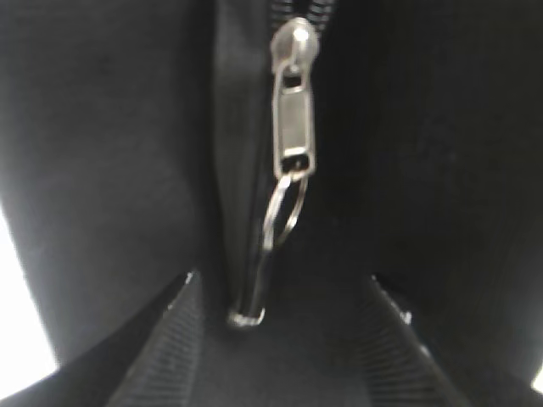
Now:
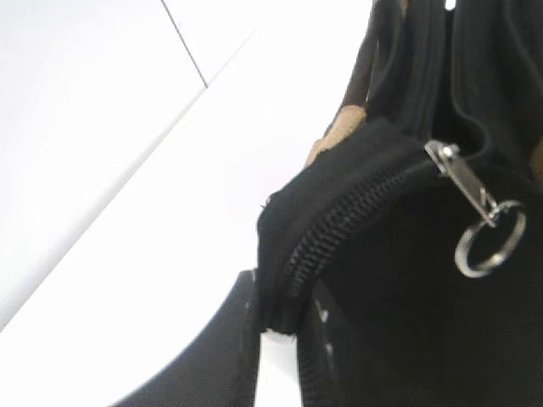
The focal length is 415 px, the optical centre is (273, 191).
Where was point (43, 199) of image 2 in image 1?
out of view
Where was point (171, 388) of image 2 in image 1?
on the gripper
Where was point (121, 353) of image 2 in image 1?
out of view
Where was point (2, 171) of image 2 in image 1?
out of view
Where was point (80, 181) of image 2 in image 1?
out of view
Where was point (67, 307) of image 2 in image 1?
out of view
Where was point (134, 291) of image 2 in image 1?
out of view
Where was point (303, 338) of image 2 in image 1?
on the gripper
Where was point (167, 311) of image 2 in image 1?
out of view
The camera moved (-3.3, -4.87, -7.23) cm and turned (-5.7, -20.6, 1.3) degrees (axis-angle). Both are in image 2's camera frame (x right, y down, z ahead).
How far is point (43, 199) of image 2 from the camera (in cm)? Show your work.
Match in image 1: out of view, so can't triangulate
Estimated depth ≈ 40.5 cm
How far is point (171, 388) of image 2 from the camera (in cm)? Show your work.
Match in image 1: it moves with the camera, so can't triangulate
Estimated depth ≈ 6.6 cm
